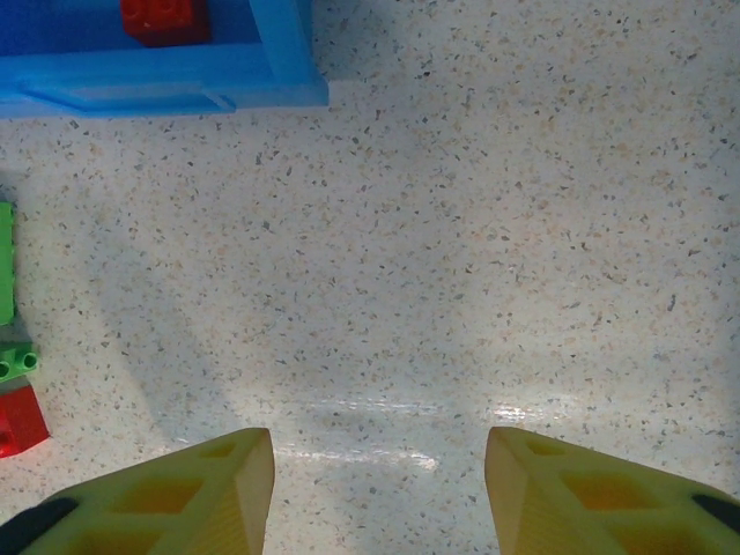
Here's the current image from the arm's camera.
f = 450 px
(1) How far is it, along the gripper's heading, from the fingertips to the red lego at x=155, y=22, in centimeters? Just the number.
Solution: 15.3
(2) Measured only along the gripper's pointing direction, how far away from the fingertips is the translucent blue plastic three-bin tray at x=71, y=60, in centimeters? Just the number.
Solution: 11.5
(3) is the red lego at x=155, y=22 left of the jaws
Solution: Yes
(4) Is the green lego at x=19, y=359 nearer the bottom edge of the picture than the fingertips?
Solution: No
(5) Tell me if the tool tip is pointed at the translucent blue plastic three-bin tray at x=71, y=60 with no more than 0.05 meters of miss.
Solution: No
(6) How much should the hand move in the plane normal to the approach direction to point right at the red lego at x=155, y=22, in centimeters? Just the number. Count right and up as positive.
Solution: (-9.5, 8.7)
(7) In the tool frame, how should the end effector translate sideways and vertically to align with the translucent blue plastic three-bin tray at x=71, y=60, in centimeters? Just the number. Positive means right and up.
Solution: (-11.3, 7.2)
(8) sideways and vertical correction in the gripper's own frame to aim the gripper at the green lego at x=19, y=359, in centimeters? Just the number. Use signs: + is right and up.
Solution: (-18.4, -6.6)
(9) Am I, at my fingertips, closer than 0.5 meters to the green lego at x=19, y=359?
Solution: Yes
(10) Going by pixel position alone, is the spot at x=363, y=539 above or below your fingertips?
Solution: Below
